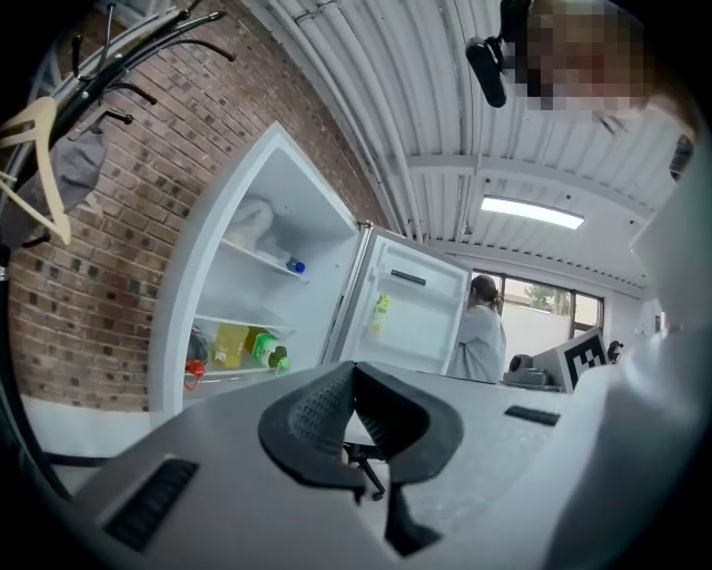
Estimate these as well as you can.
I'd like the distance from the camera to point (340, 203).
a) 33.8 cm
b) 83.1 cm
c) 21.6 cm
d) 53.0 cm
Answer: d) 53.0 cm
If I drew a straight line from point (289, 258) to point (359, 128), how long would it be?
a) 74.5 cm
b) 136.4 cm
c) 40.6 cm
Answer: b) 136.4 cm
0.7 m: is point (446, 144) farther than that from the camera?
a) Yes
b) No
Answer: a) Yes
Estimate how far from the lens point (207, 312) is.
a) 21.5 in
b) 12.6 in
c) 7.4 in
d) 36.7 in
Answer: a) 21.5 in
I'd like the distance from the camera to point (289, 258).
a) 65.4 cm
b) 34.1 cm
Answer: a) 65.4 cm
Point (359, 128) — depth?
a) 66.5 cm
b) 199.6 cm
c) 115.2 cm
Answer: c) 115.2 cm
